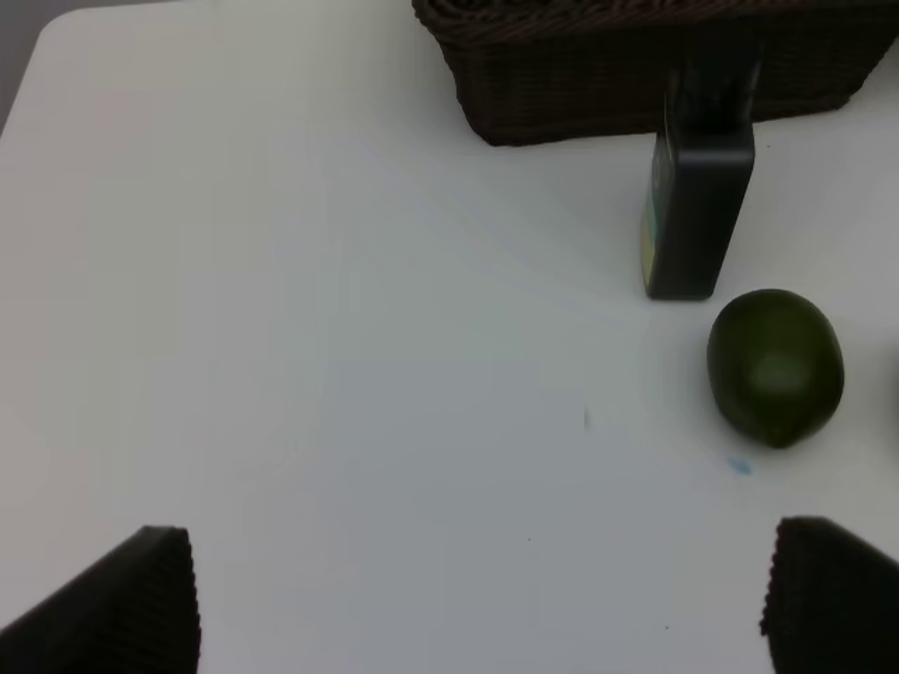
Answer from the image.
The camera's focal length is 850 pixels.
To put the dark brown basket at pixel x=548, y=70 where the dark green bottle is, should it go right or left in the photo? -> Right
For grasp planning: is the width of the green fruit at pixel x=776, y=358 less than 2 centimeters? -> No
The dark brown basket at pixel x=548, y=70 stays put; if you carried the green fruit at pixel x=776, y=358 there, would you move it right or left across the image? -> Left
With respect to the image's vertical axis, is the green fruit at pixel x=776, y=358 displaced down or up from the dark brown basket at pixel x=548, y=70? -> Down
